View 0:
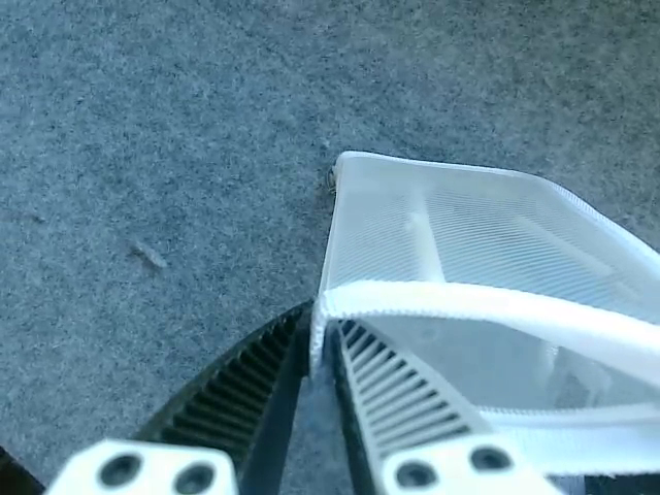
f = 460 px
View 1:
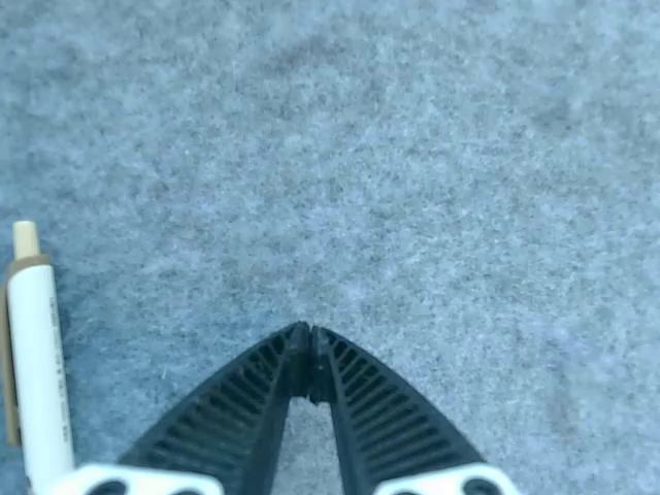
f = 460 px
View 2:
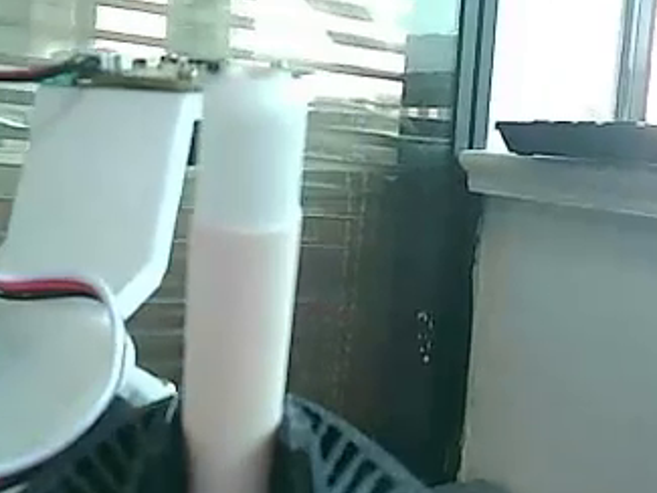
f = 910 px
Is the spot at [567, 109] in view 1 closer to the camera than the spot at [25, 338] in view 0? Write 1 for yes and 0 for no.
1
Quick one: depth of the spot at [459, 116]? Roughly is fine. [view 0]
About 0.31 meters
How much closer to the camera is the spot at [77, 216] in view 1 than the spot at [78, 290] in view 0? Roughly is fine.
0.17 meters
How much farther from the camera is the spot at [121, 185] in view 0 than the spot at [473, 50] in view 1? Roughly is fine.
0.16 meters
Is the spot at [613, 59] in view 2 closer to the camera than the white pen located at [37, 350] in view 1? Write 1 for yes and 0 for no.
0
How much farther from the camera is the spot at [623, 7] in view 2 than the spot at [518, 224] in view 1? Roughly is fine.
0.66 meters
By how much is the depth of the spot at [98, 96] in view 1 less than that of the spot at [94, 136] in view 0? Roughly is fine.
0.18 meters
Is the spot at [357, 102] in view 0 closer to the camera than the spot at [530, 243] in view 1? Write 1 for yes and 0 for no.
0
